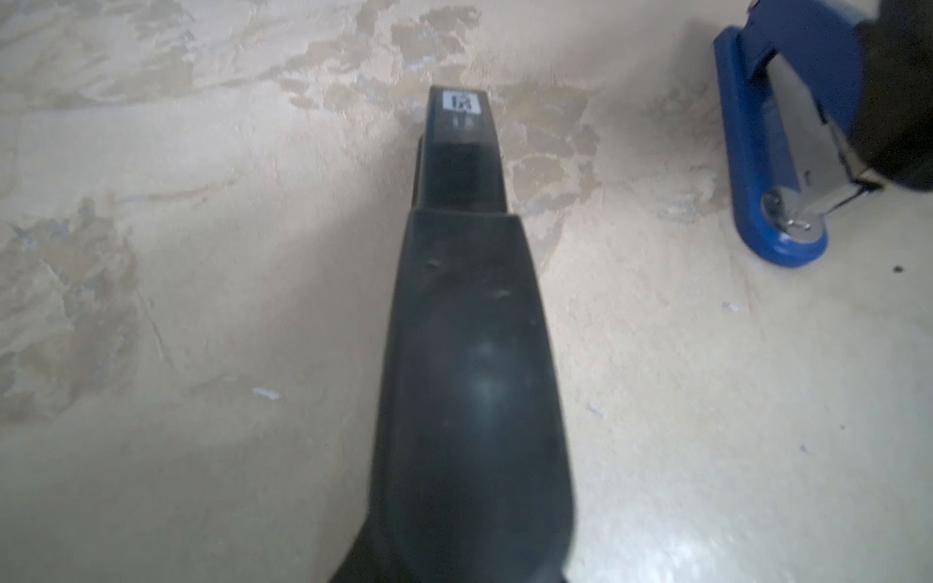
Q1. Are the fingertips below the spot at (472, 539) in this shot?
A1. No

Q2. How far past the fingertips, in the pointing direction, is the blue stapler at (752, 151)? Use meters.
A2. 0.109 meters

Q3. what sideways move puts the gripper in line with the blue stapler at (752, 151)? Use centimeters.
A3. Right 15.5 centimeters

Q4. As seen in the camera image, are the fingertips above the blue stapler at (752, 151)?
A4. No

